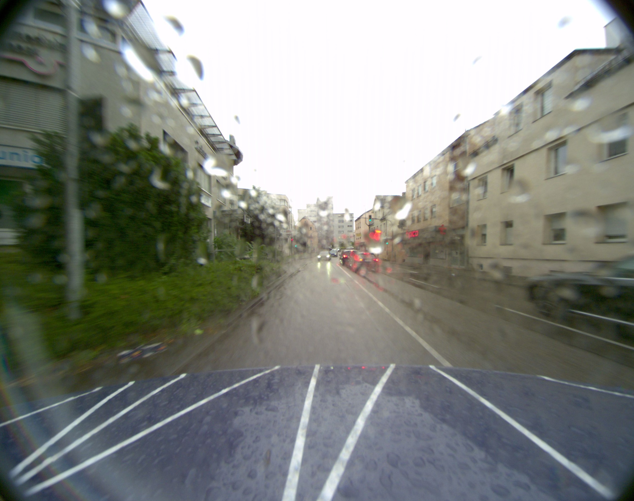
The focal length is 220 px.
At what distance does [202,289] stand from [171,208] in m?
2.02

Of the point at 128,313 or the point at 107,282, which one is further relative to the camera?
the point at 107,282

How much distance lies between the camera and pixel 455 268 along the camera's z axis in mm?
16847

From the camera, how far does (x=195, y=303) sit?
4.52m

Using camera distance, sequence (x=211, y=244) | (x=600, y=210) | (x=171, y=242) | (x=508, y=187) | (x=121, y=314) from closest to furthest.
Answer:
(x=121, y=314) → (x=171, y=242) → (x=600, y=210) → (x=508, y=187) → (x=211, y=244)

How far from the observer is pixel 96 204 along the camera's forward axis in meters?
4.23

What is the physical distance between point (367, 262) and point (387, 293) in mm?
7227

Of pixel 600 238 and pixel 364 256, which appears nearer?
pixel 600 238

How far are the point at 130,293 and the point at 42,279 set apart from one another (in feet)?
4.45

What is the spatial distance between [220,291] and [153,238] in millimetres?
1826

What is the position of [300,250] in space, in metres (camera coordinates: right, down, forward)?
(-5.44, -0.65, 66.29)

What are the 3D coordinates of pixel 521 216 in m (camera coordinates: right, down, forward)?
(10.19, -1.85, 11.17)

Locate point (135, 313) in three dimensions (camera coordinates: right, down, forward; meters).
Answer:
(-2.97, 0.99, 3.62)

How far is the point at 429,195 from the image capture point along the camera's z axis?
21.1 metres

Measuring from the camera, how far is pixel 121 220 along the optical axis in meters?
4.27

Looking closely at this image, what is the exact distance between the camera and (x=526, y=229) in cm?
1088

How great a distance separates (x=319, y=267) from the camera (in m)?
21.9

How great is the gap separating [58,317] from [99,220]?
195 centimetres

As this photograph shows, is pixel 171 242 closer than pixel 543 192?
Yes

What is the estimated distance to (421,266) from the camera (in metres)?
20.1

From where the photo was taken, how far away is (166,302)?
412 centimetres

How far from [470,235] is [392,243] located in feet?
51.9

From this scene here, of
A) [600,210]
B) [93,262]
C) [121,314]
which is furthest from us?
[600,210]
